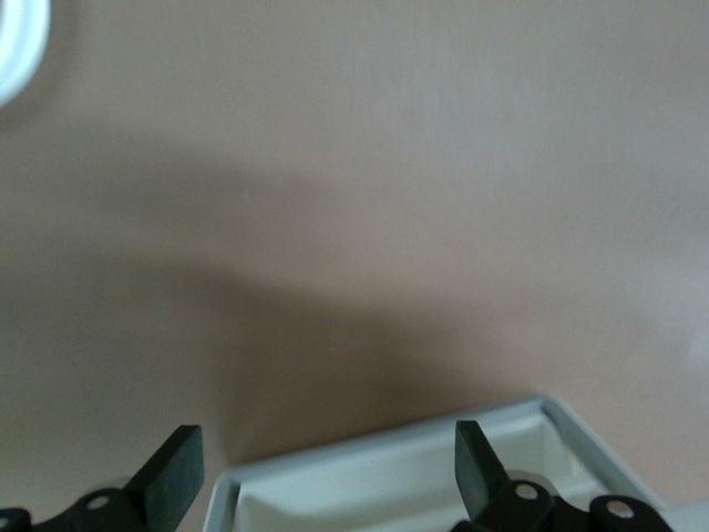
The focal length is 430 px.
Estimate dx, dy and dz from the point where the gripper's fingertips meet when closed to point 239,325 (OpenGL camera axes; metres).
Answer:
(-0.075, 0.023, -0.145)

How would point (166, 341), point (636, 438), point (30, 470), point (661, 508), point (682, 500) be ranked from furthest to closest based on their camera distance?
point (682, 500), point (636, 438), point (30, 470), point (166, 341), point (661, 508)

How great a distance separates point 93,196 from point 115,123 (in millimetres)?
49

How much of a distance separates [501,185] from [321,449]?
24.4cm

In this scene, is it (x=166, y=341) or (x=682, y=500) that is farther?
(x=682, y=500)

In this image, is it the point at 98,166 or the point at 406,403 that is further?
the point at 406,403

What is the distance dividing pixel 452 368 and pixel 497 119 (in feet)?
0.61

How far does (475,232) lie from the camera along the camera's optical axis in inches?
12.02

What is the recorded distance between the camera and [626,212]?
1.023ft

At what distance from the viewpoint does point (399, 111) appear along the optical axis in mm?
273

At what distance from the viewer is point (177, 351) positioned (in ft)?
1.02

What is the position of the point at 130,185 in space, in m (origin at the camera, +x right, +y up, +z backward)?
(-0.144, 0.054, -0.271)

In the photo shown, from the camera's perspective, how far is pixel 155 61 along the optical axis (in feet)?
0.82

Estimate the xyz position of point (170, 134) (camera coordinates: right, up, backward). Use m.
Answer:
(-0.116, 0.084, -0.263)

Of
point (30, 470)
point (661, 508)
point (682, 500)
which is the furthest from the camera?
point (682, 500)

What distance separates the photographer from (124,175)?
26.8 centimetres

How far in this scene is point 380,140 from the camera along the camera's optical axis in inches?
10.95

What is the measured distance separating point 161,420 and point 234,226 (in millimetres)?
166

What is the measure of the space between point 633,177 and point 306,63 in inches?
9.43

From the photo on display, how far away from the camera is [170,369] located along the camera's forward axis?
1.035 ft

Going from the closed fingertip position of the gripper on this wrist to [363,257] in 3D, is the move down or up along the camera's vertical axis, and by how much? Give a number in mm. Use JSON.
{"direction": "up", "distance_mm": 71}

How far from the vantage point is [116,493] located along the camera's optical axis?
0.355 feet

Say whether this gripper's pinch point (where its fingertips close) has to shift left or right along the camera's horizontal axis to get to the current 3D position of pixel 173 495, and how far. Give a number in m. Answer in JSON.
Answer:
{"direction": "left", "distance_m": 0.045}

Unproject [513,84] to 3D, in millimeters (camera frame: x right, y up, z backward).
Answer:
(100, 120, -275)

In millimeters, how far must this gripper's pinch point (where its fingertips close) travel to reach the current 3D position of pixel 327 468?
188

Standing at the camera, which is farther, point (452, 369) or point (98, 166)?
point (452, 369)

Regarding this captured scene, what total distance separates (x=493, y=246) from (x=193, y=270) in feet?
0.70
